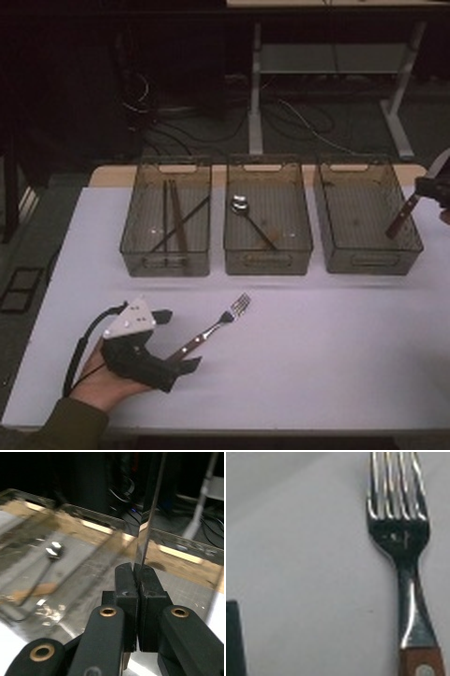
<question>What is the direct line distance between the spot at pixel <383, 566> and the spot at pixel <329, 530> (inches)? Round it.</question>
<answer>~1 in</answer>
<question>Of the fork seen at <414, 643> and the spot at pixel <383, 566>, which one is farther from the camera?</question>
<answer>the spot at pixel <383, 566></answer>
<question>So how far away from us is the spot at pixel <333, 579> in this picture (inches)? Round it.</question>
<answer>~7 in</answer>
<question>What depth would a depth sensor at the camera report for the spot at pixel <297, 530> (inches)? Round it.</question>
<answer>~8 in</answer>
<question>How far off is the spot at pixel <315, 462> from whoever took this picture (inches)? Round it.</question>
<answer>~9 in</answer>
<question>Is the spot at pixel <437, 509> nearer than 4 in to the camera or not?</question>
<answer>nope</answer>
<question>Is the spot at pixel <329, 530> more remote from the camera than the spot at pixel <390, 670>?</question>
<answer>yep</answer>
